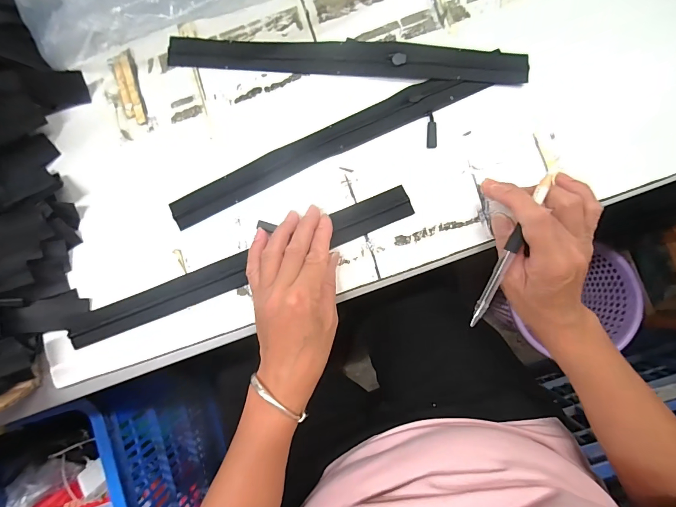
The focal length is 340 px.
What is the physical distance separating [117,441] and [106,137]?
43.3cm

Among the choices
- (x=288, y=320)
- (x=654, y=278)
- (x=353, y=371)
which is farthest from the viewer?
(x=654, y=278)

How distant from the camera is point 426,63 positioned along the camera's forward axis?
325 mm

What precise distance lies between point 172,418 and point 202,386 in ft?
0.280

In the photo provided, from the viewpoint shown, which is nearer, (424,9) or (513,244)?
(513,244)

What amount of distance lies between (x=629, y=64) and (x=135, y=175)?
1.588 ft

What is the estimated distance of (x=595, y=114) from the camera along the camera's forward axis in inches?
12.32

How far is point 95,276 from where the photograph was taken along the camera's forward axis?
33.8cm

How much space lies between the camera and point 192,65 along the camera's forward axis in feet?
1.137

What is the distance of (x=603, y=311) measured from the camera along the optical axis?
0.816 m

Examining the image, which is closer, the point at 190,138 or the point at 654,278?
the point at 190,138

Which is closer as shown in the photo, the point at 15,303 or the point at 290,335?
the point at 290,335

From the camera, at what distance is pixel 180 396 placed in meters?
0.657

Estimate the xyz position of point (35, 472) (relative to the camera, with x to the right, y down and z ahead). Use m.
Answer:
(-0.630, 0.457, 0.706)

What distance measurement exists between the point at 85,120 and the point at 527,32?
1.466 ft

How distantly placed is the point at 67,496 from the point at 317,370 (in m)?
0.742

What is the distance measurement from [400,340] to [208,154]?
11.82 inches

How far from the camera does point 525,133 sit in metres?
0.319

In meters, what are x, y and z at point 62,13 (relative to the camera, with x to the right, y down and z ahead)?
(-0.245, -0.214, 0.302)

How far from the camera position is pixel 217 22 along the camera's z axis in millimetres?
344

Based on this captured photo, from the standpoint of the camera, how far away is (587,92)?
313mm

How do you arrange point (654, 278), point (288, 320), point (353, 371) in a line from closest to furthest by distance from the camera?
point (288, 320) → point (353, 371) → point (654, 278)

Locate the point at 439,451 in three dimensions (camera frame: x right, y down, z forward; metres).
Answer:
(0.094, 0.184, 0.314)
